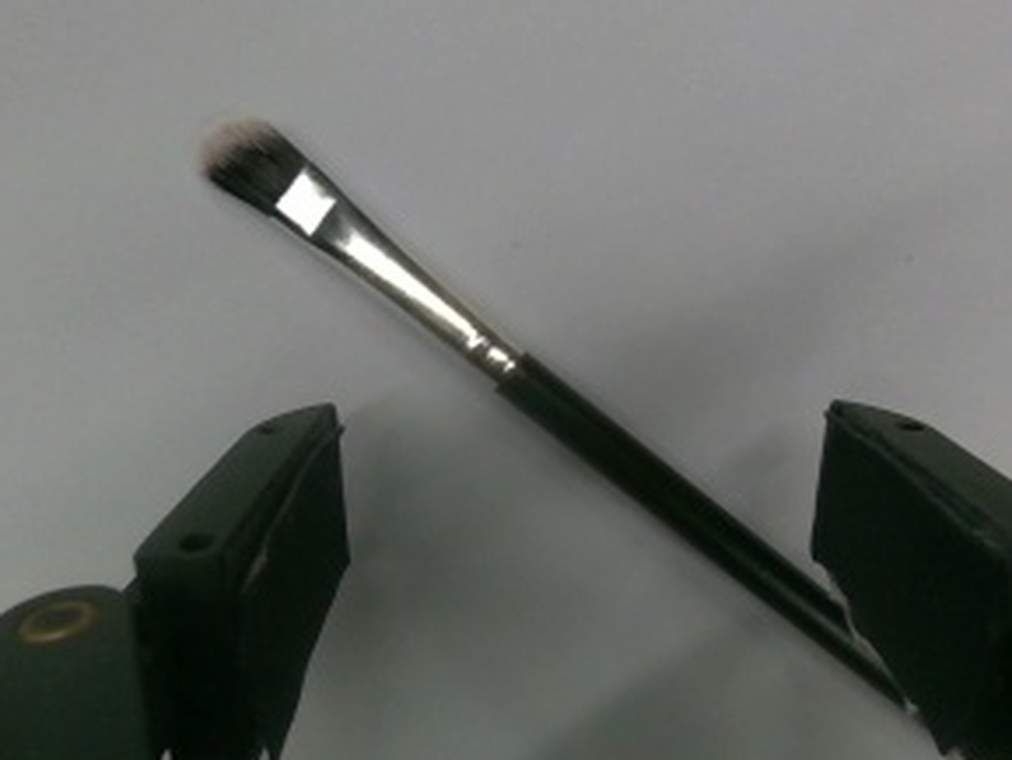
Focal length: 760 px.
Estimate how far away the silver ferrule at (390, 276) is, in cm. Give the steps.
True size ≈ 4.1 cm
Edges: (291, 187), (502, 377)
Apparent size = √((502 − 291)² + (377 − 187)²) = 284 px
Depth = focal length × true size ÷ apparent size = 760 × 4.1 ÷ 284 = 11.0 cm
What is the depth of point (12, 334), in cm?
10.7
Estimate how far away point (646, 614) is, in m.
0.117
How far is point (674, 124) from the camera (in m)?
0.114
